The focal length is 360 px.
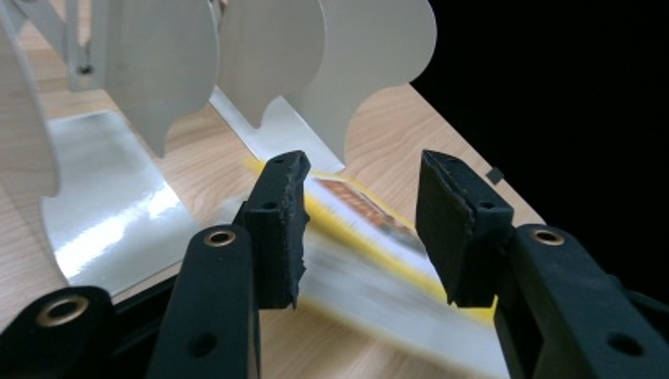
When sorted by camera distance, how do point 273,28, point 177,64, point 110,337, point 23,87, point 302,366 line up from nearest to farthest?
point 110,337, point 23,87, point 177,64, point 302,366, point 273,28

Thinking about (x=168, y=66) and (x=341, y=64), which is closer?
(x=168, y=66)

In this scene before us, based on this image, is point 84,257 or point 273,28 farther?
point 273,28

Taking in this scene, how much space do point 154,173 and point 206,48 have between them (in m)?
0.124

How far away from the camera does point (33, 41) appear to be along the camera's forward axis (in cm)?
28.2

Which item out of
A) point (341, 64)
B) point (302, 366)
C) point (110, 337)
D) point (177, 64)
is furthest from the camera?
point (341, 64)

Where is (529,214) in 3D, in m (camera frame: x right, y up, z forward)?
(0.288, -0.037, 0.518)

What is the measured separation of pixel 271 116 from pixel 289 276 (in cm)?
30.3

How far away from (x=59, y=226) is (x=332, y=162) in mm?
233

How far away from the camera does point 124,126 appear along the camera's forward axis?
27.7cm

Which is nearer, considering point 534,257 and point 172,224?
point 534,257

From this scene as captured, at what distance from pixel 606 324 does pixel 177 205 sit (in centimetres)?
26.1

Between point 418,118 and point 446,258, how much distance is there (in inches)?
18.04

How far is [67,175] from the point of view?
0.236 meters

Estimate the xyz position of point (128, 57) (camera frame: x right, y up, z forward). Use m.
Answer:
(-0.132, 0.084, 0.226)

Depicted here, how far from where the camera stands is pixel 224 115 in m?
0.338

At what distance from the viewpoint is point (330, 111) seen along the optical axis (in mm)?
366

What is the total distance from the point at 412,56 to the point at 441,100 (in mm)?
644

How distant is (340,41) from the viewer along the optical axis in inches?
12.91

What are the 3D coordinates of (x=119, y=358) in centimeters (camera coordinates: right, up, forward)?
(-3.7, -2.9, 6.1)

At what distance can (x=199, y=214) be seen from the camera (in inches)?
10.50

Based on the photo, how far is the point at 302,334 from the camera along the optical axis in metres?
0.252

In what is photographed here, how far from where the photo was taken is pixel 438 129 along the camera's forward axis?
0.535 meters
